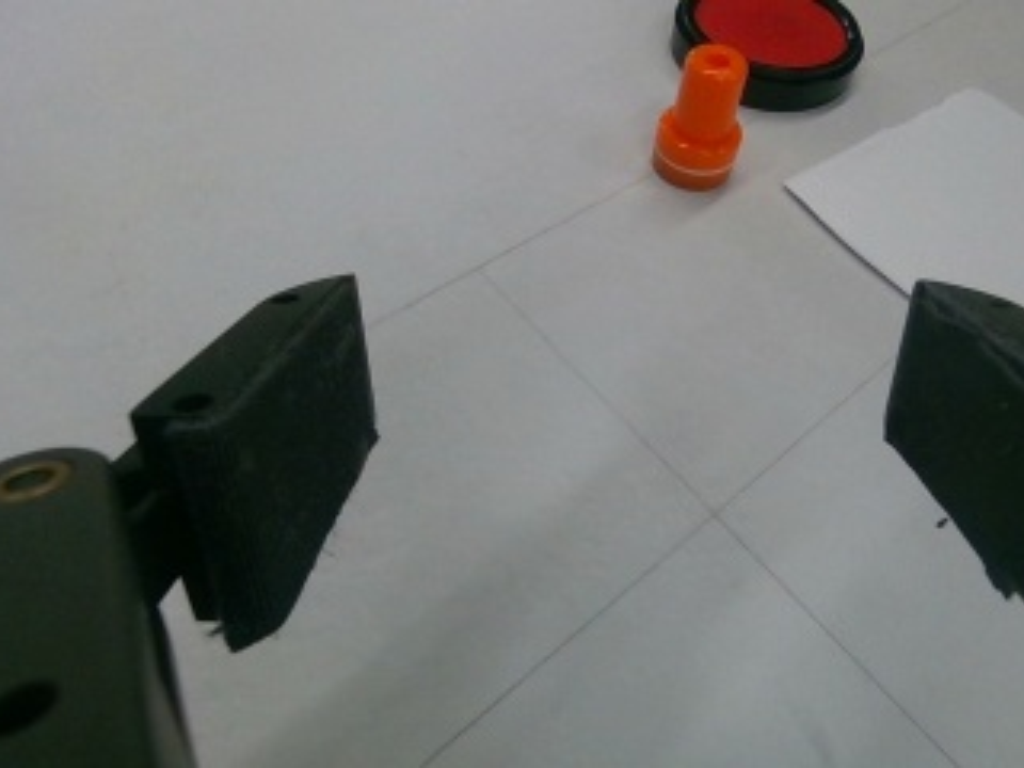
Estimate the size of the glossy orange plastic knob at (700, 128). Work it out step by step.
True size ≈ 4.0 cm
Edge pixels: (686, 187), (721, 45)
Size in the image = √((721 - 686)² + (187 - 45)²) = 146 px
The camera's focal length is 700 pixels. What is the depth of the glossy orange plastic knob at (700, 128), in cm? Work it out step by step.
Depth = focal length · true size / size in the image = 700 · 4.0 / 146 = 19.2 cm
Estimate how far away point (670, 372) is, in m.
0.176
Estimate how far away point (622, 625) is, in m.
0.140
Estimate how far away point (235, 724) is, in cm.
12.4
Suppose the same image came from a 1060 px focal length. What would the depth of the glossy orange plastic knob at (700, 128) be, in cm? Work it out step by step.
Depth = focal length · true size / size in the image = 1060 · 4.0 / 146 = 29.0 cm
